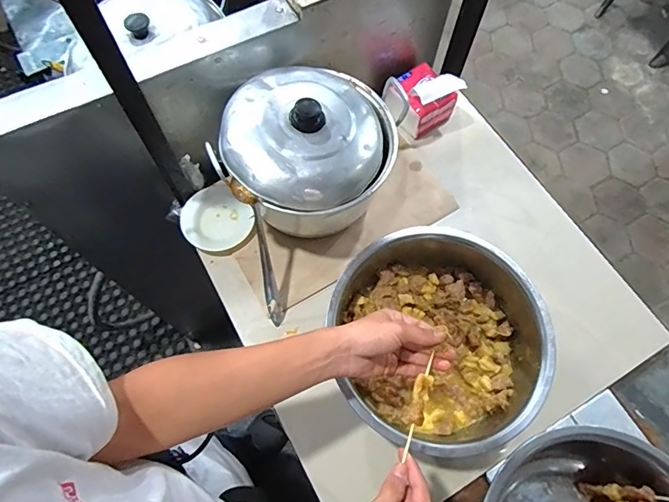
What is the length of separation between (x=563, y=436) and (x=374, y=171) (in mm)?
422

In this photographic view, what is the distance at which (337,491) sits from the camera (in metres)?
0.620

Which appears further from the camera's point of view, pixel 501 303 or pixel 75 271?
pixel 75 271

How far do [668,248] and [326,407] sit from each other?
5.867ft

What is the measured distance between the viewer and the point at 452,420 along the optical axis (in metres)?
0.623

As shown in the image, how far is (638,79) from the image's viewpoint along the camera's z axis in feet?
7.100

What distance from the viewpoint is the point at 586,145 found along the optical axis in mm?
2009

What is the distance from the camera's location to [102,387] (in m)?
0.372

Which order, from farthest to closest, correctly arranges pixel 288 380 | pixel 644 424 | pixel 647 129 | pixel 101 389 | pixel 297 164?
pixel 647 129, pixel 644 424, pixel 297 164, pixel 288 380, pixel 101 389

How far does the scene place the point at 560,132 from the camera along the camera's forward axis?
2.035 metres

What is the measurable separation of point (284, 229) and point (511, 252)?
387mm

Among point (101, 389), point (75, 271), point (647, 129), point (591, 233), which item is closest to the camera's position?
point (101, 389)

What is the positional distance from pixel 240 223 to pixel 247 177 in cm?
18.2

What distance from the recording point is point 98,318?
1.562 meters

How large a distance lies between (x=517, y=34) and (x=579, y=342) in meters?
2.043

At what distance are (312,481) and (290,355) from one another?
26.6 centimetres

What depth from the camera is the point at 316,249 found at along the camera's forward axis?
74.6 centimetres

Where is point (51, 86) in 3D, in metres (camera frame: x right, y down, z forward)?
(-0.375, -0.218, 0.591)

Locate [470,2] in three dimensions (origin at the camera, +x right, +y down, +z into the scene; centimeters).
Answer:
(23.0, -42.1, 75.6)

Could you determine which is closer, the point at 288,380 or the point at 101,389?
the point at 101,389

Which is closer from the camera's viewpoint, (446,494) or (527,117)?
(446,494)

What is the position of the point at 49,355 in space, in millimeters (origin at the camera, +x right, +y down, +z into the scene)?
(-225, 83, 352)

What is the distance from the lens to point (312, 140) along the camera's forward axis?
2.014ft
